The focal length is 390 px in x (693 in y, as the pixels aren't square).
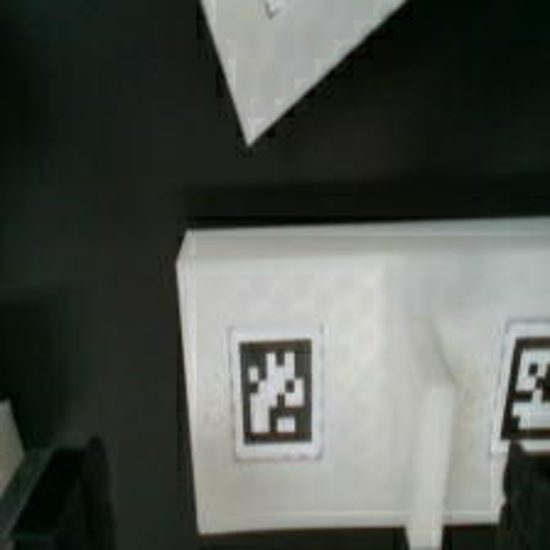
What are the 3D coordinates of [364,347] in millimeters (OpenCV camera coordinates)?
(23, 12, 104)

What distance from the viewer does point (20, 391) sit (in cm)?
12.2

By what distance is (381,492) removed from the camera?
0.375 feet

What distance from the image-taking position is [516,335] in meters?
0.103

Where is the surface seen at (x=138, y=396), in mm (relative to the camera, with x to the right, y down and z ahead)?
(-44, 22, 122)

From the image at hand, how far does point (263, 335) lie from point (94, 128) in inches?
2.13

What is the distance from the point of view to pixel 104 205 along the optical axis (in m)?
0.108

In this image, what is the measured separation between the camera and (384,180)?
106mm

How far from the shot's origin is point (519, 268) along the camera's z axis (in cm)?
9.8

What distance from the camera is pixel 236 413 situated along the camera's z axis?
0.357 feet

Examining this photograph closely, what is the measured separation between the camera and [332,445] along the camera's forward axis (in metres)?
0.111

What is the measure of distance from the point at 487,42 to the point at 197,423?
3.72 inches

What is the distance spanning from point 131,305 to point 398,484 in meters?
0.084

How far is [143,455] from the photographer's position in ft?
0.419

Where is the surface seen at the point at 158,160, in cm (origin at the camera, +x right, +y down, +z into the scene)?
(-3.2, -1.7, 10.5)

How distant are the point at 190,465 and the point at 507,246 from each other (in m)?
0.100

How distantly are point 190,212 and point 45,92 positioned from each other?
4.0 centimetres

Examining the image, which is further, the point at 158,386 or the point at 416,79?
the point at 158,386

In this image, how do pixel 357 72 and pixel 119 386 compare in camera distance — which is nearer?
pixel 357 72
